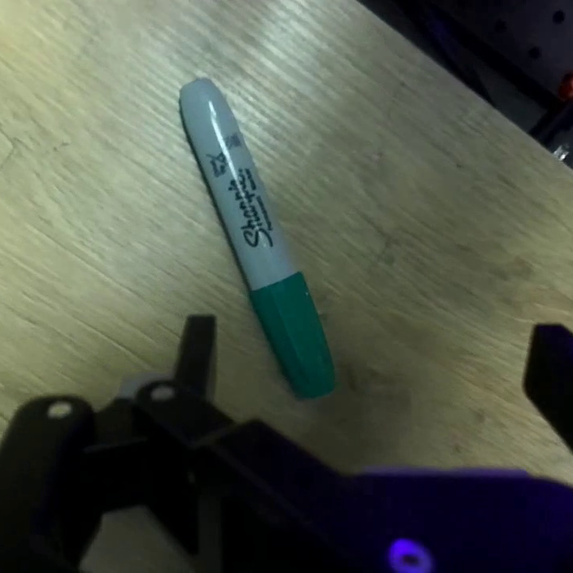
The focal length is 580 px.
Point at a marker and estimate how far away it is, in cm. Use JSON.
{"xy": [279, 291], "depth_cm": 24.0}
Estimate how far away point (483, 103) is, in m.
0.257
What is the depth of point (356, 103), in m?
0.253
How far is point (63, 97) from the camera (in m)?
0.242
